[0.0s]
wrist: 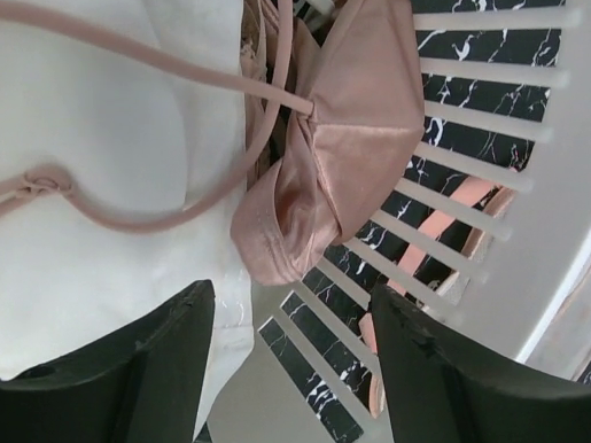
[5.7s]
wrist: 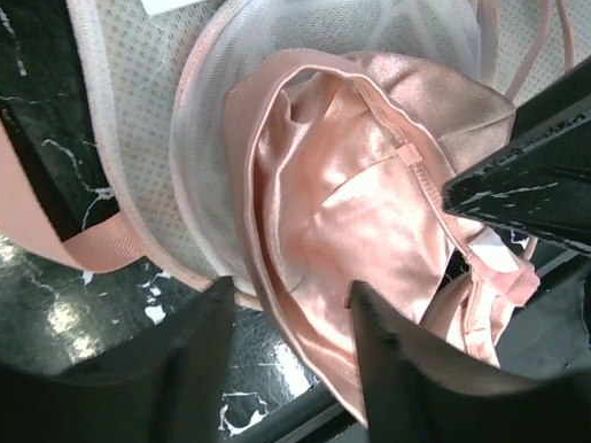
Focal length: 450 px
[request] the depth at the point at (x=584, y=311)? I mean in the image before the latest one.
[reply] ~52.2cm
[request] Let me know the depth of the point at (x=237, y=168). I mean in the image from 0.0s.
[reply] ~15.8cm
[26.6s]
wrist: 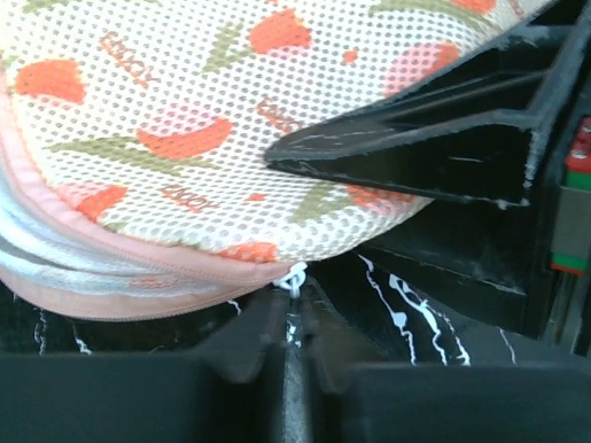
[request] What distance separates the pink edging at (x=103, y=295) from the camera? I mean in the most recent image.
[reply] ~14.3cm
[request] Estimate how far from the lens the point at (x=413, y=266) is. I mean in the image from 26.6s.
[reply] ~13.1cm
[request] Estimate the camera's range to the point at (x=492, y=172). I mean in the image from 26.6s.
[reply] ~9.5cm
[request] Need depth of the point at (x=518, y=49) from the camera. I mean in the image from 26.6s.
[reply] ~13.2cm
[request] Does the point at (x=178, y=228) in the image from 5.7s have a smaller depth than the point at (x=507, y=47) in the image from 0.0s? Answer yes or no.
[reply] yes
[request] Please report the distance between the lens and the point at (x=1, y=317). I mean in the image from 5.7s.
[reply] ~17.4cm
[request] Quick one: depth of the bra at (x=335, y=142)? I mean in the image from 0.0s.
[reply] ~17.3cm
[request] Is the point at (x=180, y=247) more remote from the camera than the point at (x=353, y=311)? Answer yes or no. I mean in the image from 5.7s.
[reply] yes
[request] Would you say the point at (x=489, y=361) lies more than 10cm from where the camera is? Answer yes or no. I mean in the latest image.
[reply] yes
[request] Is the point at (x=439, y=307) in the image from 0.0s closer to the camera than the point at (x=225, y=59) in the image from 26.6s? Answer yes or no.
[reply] no
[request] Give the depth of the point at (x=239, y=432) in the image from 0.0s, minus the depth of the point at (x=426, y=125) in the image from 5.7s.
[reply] 4.8cm
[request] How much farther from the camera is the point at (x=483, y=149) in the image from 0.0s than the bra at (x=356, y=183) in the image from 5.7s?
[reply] 17.4cm
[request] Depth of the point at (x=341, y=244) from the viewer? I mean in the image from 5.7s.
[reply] ~18.7cm
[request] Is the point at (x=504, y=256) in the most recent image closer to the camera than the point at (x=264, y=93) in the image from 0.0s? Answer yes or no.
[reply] yes
